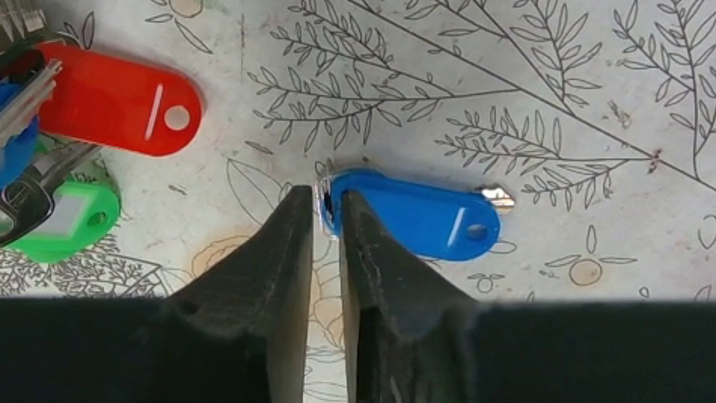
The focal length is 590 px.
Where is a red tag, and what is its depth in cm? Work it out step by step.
Location: (109, 100)
Endpoints: (106, 145), (124, 61)
Size in the image = √((124 - 106)² + (145 - 61)²) = 86 px
Real size ≈ 2.2 cm
Depth = focal length × real size / size in the image = 590 × 2.2 / 86 = 15.1 cm
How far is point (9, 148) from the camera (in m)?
0.126
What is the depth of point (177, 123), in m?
0.152
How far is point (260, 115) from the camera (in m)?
0.156
